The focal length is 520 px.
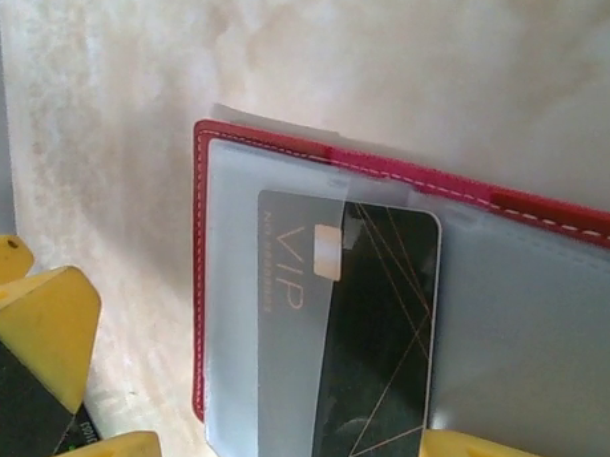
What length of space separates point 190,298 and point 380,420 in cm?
10.2

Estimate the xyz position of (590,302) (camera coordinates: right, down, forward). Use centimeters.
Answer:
(4.1, 1.1, 7.6)

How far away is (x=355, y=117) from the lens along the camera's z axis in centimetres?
11.3

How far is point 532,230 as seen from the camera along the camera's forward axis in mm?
83

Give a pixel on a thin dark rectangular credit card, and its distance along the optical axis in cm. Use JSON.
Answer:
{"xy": [362, 375], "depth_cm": 11.2}

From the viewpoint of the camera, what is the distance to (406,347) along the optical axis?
10.2 centimetres

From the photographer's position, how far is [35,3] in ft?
1.055

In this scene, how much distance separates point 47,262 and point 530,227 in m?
0.390

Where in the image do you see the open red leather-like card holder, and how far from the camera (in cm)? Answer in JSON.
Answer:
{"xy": [581, 348], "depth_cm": 7.7}

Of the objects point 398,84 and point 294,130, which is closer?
point 398,84

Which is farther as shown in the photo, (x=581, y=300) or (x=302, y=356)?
(x=302, y=356)

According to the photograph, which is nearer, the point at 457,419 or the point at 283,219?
the point at 457,419

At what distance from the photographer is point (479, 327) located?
0.090 m

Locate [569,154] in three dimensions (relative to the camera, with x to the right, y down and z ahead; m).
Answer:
(0.039, -0.011, 0.079)

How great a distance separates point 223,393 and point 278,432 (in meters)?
0.033

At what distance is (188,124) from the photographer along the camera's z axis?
176mm

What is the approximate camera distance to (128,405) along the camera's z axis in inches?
10.72

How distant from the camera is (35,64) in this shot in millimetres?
343

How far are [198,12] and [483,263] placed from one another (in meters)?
0.120
